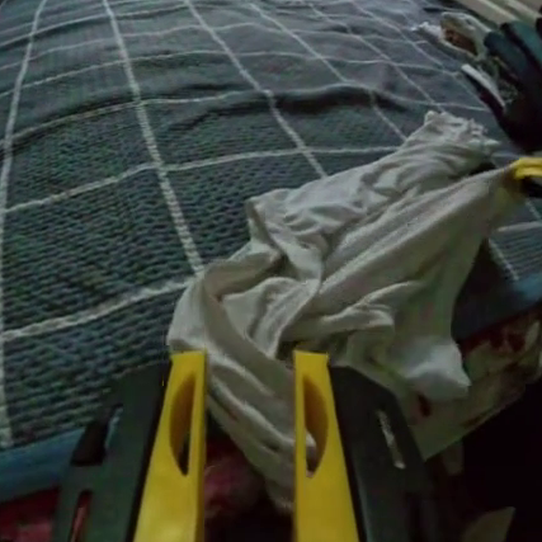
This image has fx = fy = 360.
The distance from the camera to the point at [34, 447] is 0.227 m.
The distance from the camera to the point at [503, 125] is 0.782 m.
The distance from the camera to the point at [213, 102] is 0.566 m.
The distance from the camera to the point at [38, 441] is 0.232 m.
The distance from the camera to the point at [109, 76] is 0.584 m.
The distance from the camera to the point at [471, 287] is 0.424 m.
